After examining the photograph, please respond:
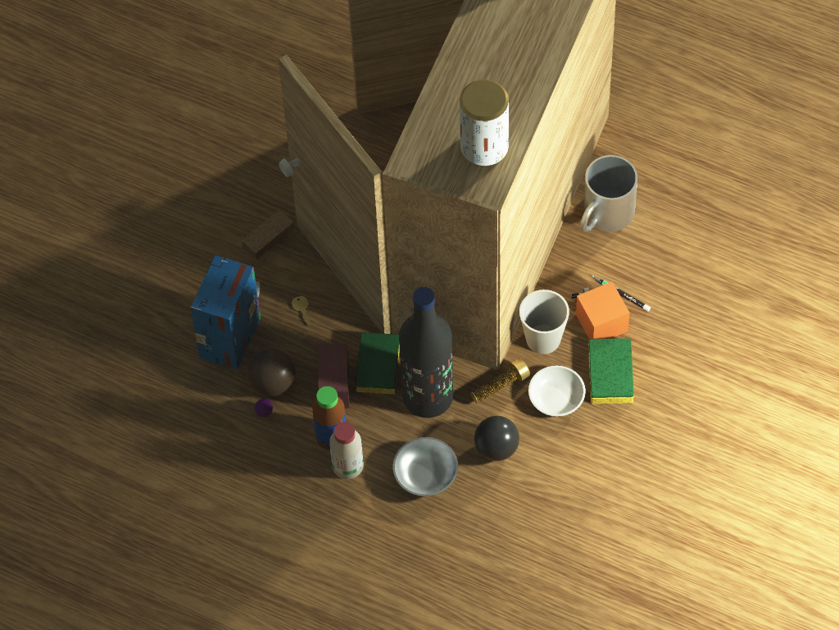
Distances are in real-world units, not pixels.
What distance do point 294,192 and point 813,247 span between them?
79.7 cm

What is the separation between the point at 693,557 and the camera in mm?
4194

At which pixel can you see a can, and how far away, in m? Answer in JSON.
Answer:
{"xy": [484, 122], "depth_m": 3.880}

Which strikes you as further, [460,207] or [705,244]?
[705,244]

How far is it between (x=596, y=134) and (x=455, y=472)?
619mm

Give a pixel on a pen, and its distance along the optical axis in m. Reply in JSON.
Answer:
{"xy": [626, 295], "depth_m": 4.397}

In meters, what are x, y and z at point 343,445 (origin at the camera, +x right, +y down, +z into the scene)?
(-0.109, 0.187, 4.187)

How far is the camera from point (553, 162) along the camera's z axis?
4.22 m

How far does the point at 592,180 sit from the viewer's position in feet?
14.61

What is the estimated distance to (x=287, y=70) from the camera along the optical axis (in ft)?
13.34

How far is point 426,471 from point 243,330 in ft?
1.14

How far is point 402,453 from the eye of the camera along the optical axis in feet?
13.99

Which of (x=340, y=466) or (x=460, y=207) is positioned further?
(x=340, y=466)

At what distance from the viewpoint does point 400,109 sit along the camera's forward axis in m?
4.58

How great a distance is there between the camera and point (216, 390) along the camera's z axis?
434.3 cm

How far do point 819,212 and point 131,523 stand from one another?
115.8cm

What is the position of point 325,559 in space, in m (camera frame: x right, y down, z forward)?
(-0.136, 0.354, 4.205)

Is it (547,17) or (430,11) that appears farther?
(430,11)

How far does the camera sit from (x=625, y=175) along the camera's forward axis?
444.4 centimetres
